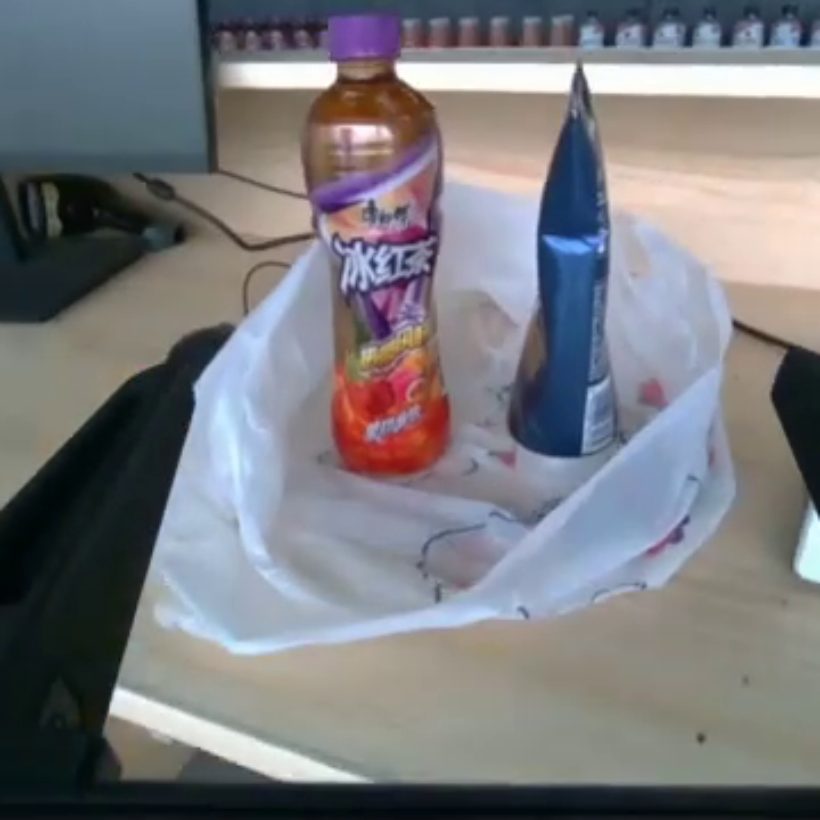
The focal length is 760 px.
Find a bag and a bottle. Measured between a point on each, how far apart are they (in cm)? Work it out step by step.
Bag: at (313, 554), depth ~ 32.5 cm
Bottle: at (374, 144), depth ~ 31.5 cm
Gap across the image ~ 17.5 cm
Depth gap = 32.5 - 31.5 = 1.0 cm
Total distance = sqrt(gap across the image**2 + depth gap**2) = sqrt(17.5**2 + 1.0**2) = 17.5 cm
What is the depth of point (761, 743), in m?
0.267
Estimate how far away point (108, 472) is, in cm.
9.2
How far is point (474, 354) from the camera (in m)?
0.495
